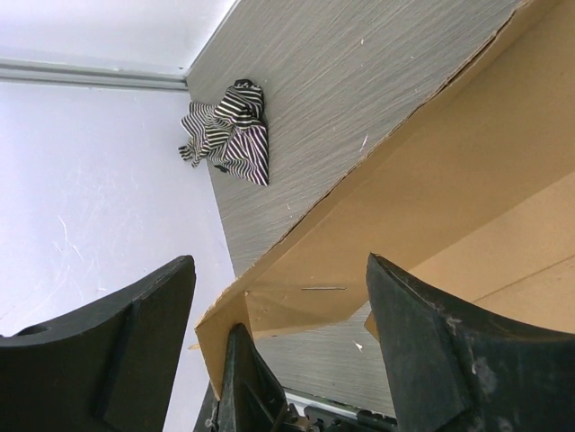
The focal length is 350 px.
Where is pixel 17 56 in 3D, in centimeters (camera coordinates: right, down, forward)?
(-48.8, -30.1, 64.2)

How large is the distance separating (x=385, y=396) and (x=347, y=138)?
363 millimetres

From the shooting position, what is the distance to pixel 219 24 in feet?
2.246

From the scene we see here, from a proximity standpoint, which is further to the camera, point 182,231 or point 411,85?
point 182,231

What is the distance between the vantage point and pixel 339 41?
0.461m

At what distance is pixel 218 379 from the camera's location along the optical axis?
0.247 metres

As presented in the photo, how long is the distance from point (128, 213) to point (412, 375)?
738mm

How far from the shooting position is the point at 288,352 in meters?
0.665

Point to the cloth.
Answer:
(229, 130)

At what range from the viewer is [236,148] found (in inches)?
25.26

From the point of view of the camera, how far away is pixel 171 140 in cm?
82.8

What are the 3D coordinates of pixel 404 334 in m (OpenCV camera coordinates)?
(0.036, 0.034, 0.104)

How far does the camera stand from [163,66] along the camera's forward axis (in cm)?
79.3

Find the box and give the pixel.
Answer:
(449, 180)

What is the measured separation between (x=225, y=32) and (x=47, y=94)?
372 millimetres

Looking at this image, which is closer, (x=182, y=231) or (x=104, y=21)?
(x=104, y=21)

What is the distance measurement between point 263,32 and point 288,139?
18.2 centimetres

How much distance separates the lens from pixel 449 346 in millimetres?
76

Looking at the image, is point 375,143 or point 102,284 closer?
point 375,143
